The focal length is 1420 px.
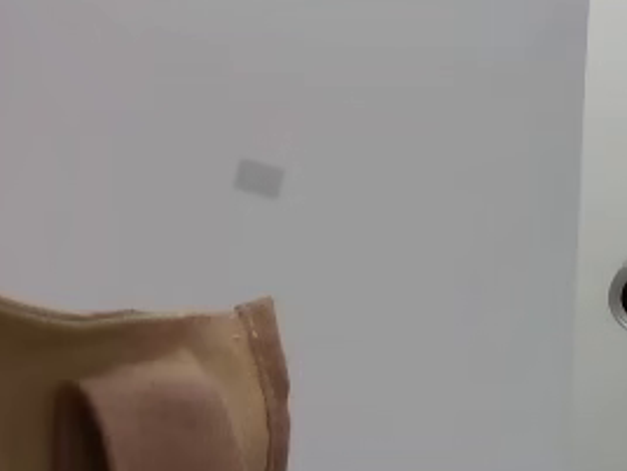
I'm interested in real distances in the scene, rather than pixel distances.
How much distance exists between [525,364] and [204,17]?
0.325m

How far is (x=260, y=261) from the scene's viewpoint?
0.993 m

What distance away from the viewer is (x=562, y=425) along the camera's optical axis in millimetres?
963

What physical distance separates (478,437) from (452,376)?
1.76 inches

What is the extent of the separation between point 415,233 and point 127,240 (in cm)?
20.4

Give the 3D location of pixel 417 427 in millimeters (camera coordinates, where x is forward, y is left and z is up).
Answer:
(979, -72, -132)

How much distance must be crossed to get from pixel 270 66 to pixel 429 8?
0.380 ft

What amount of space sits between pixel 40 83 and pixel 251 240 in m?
0.187

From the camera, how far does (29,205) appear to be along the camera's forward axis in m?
1.015

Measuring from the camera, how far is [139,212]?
1.005 m

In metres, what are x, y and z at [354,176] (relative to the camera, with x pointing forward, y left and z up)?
(0.982, -0.028, 0.040)

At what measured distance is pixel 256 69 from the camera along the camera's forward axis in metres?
0.988

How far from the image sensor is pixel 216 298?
0.998 metres

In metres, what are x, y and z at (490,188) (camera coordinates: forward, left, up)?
(0.967, -0.120, 0.032)

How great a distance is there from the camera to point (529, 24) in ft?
3.150

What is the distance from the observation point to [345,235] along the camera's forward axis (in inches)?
38.73

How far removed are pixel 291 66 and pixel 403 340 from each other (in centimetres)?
20.5

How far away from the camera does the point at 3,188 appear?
1.016 metres
